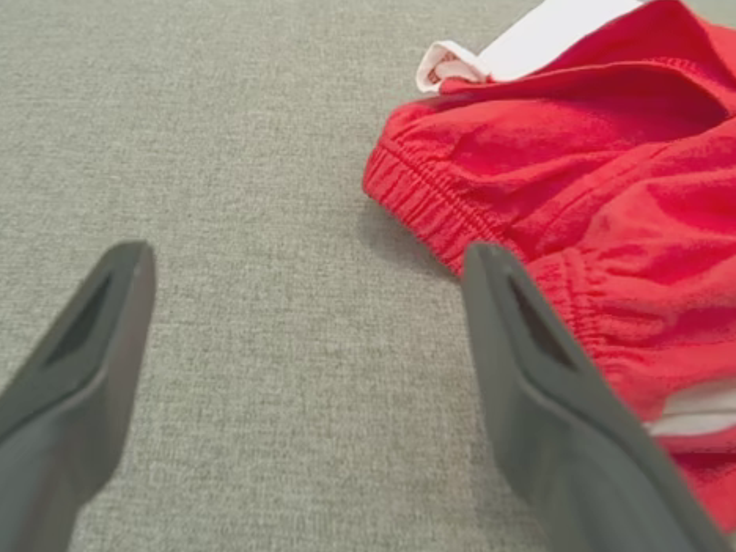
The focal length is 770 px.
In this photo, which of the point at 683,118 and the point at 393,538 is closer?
the point at 393,538

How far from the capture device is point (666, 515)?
71mm

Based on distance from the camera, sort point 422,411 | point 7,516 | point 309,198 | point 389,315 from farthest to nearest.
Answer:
point 309,198 → point 389,315 → point 422,411 → point 7,516

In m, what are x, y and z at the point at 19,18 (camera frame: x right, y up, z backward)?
(-0.176, 0.132, -0.365)

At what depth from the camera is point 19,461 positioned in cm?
7.1

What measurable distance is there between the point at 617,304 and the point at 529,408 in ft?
0.29

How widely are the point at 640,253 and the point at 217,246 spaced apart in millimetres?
124

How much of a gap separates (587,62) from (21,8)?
0.29 metres

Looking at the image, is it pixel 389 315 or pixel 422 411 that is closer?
pixel 422 411

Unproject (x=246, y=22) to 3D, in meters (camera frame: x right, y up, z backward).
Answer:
(-0.059, 0.125, -0.365)

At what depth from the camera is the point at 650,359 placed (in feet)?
0.54

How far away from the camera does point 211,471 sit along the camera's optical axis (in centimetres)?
18.6

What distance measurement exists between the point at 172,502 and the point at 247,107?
0.17m

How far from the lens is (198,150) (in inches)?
10.87

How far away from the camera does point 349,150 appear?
28.1cm

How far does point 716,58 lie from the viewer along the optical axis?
23.2cm

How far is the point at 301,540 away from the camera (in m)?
0.18

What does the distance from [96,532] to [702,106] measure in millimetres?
201

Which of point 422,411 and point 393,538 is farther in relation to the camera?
point 422,411

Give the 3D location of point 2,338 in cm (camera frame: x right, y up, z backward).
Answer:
(-10.2, -1.8, -20.8)

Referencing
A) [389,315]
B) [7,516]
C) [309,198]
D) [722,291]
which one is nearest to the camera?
[7,516]

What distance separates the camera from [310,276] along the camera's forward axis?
23.3 cm

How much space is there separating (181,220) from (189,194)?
0.049 feet
